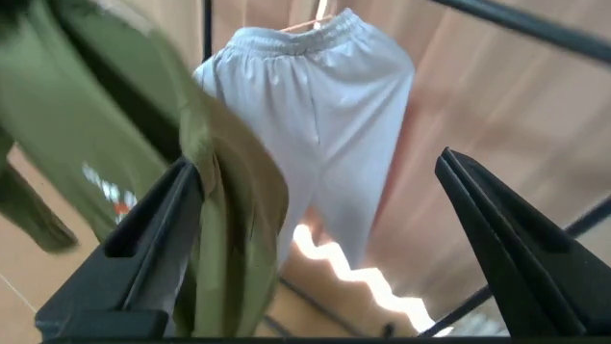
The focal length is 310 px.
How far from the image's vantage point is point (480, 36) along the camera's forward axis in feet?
2.00

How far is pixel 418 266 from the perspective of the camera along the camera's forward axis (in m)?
1.10

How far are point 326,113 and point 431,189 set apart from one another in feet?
1.56

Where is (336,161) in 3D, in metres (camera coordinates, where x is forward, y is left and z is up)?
(0.670, -0.067, 0.023)

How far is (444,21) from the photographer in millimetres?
625

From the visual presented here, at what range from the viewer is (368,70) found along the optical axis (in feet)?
1.67

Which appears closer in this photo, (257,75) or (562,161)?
(257,75)

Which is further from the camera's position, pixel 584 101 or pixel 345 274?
pixel 345 274

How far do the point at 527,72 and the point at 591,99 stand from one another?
0.405 ft

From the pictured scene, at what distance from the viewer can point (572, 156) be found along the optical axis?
66.2 centimetres

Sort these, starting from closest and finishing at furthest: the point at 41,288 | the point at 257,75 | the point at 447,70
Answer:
the point at 257,75
the point at 447,70
the point at 41,288

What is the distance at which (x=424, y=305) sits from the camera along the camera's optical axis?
121.3 cm

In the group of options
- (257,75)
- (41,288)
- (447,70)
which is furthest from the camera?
(41,288)

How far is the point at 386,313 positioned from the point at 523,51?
973 millimetres

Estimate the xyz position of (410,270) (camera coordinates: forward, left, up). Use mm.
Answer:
(1126, -383, -357)

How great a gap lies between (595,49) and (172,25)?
38.04 inches

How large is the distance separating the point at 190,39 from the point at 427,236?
944 millimetres

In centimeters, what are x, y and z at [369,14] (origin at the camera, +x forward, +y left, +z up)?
(67.5, -14.0, 34.3)

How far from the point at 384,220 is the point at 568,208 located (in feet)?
1.57

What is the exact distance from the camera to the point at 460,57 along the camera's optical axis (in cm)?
64.6

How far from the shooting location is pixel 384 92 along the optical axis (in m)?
0.55

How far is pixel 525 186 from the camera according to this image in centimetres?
74.4

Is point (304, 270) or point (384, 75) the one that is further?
point (304, 270)
